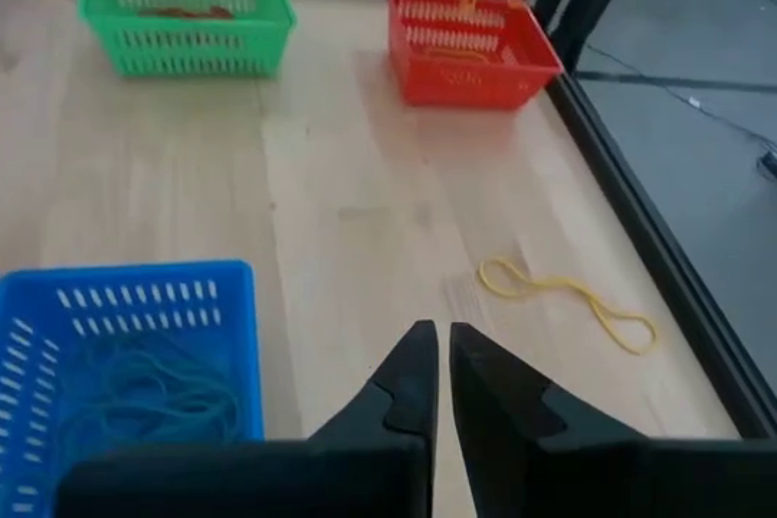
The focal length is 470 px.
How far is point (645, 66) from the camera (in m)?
2.37
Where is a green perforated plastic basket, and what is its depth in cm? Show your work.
Position in the image: (156, 45)
Endpoints: (98, 38), (287, 38)
Size in the image = 287 − 98 = 189 px
True size ≈ 13.5 cm
Distance = focal length × true size / size in the image = 470 × 13.5 / 189 = 33.6 cm
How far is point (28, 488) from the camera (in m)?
0.21
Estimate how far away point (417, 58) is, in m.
0.39
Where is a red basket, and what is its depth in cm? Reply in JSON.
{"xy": [478, 43], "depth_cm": 49.8}
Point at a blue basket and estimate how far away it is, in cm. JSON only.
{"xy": [59, 308], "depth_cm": 23.4}
